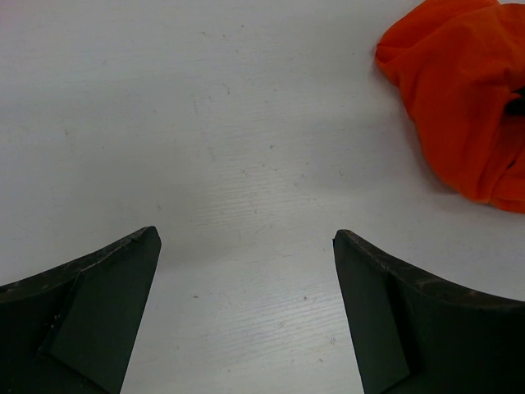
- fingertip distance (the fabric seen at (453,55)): 0.24 m.
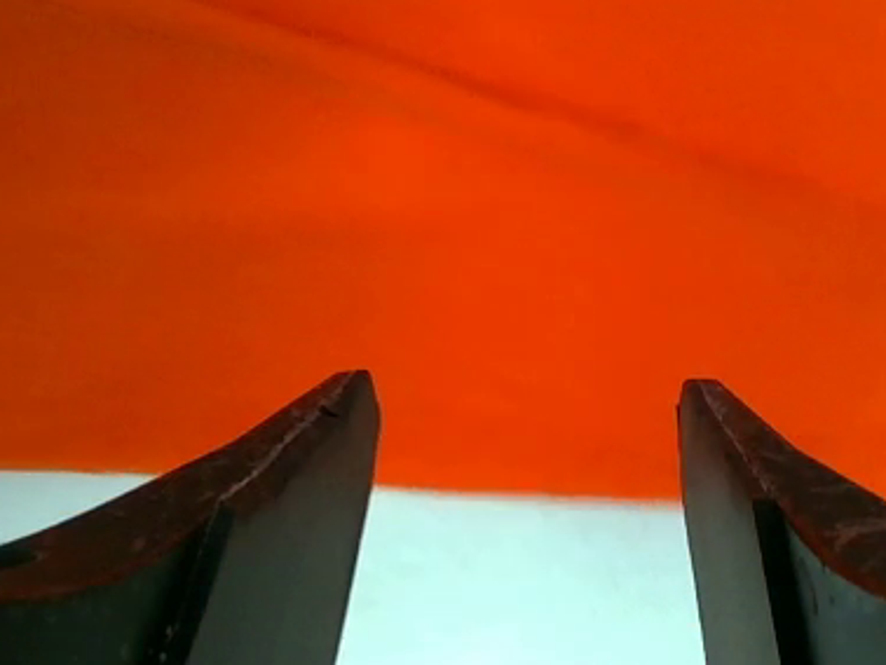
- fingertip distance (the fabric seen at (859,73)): 0.21 m.
